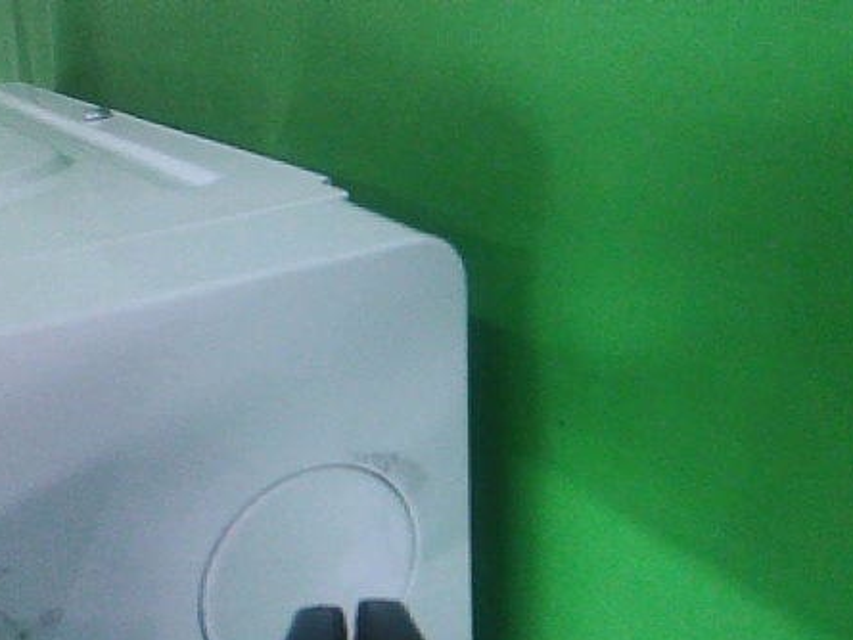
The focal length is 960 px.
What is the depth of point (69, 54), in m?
0.33
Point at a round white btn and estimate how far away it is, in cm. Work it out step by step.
Pixel: (273, 556)
Endpoints: (200, 617), (404, 503)
Span in the image = √((404 − 200)² + (617 − 503)²) = 234 px
Physical span ≈ 3.4 cm
Depth = focal length × physical span ÷ span in the image = 960 × 3.4 ÷ 234 = 13.9 cm
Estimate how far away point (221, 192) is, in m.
0.16
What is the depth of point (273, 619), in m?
0.14
